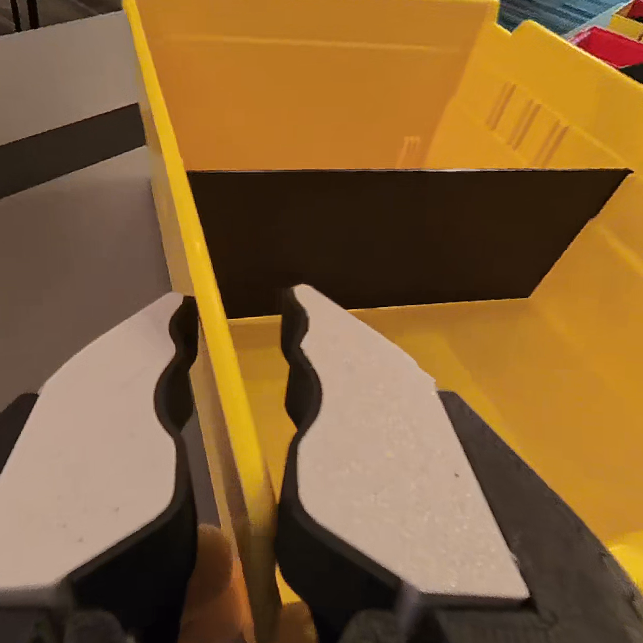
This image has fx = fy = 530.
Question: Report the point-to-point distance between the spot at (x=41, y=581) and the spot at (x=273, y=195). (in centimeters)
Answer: 16.0 centimeters.

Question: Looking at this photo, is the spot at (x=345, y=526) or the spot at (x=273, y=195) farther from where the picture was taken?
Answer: The spot at (x=273, y=195).

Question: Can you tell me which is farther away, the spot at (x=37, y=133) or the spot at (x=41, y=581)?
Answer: The spot at (x=37, y=133).

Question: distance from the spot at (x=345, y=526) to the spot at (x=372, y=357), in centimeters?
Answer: 4.0 centimeters.

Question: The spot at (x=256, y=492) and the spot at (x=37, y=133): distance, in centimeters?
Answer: 32.1 centimeters.

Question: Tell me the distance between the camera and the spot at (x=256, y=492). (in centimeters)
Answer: 9.5 centimeters.

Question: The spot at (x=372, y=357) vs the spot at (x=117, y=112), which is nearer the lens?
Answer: The spot at (x=372, y=357).

